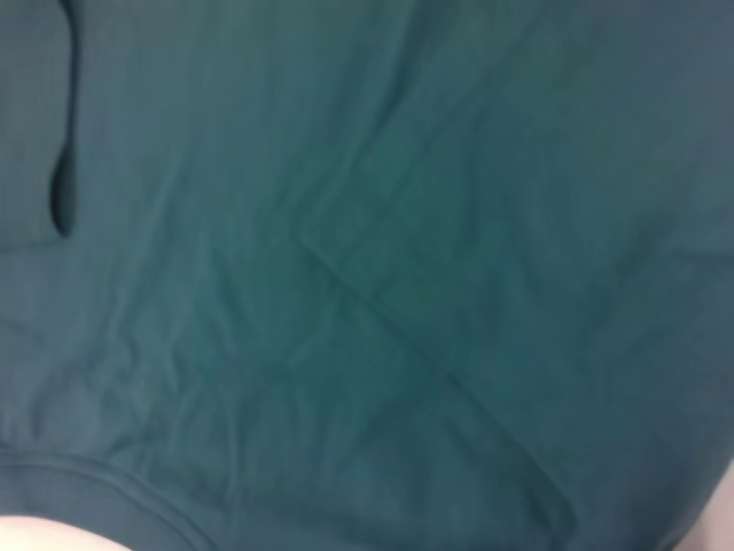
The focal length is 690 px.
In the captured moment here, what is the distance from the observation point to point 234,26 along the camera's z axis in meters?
0.305

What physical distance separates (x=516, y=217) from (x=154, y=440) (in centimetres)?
17.4

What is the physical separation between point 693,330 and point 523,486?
0.069m

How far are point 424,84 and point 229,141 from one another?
91mm

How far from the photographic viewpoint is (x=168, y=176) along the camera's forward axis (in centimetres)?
31.1

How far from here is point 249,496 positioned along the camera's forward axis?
26.4 centimetres

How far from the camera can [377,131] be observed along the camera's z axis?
26.2 centimetres

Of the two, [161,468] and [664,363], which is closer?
[664,363]

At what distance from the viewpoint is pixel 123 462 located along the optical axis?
11.68 inches

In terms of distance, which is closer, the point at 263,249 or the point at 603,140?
the point at 603,140

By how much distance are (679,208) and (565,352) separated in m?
0.054

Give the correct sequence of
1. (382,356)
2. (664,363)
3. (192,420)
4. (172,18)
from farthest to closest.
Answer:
(172,18) > (192,420) > (382,356) > (664,363)

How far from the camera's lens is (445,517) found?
0.228 m

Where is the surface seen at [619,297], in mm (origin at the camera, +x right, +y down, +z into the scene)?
(74, 6, 210)

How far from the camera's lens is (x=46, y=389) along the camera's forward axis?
327 millimetres

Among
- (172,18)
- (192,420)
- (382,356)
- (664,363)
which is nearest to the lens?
(664,363)

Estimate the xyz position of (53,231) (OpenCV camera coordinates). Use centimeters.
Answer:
(-15.6, -2.3, 34.1)

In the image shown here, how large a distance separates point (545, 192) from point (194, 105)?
0.166m

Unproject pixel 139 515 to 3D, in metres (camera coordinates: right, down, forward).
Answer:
(-0.096, 0.097, 0.287)

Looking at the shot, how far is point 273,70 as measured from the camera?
29.1 cm

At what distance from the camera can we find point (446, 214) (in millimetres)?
243

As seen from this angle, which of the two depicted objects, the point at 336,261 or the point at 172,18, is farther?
the point at 172,18

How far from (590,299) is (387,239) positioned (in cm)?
7.5
